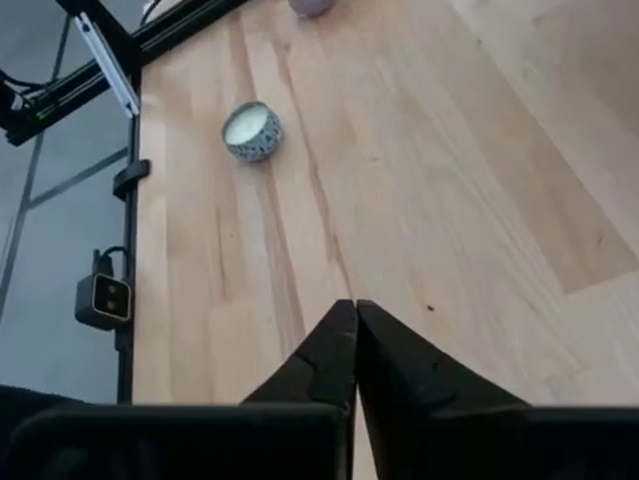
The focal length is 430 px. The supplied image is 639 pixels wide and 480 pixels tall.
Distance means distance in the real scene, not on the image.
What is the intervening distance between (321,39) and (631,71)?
1.052ft

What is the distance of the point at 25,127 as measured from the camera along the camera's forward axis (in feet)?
2.408

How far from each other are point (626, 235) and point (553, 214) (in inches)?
1.82

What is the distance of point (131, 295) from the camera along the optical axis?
456 millimetres

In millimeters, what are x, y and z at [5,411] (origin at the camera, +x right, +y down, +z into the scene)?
(-603, 329, 805)

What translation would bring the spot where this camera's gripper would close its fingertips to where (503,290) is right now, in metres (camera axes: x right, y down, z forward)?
(0.122, 0.016, 0.197)

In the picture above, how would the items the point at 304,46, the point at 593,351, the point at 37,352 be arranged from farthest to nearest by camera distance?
1. the point at 37,352
2. the point at 304,46
3. the point at 593,351

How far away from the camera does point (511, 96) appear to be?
37.4cm

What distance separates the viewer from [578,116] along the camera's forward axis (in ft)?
1.117

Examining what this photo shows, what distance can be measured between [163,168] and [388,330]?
51.2 centimetres

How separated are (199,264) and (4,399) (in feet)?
2.276

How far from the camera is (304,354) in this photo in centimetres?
7.4

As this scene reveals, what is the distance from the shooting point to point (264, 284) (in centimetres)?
39.3

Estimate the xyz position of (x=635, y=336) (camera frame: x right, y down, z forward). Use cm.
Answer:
(19.1, 5.8, 26.3)

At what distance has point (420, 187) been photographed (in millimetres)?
372

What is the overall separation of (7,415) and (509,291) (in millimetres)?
931

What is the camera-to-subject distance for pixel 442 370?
0.069m

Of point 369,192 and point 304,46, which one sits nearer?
point 369,192

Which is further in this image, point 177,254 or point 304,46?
point 304,46

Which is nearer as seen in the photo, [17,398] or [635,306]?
[635,306]

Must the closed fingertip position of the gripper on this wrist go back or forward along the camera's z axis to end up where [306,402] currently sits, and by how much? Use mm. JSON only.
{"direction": "back", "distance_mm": 51}

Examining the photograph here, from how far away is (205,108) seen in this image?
559mm

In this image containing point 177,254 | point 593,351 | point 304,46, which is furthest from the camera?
point 304,46

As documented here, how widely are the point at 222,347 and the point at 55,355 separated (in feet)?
5.827

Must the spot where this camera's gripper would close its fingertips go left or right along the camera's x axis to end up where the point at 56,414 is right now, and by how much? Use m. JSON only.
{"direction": "left", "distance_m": 0.030}

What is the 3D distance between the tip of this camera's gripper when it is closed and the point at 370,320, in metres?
0.018

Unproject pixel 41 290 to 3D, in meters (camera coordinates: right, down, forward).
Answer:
(-1.338, 0.240, 2.032)
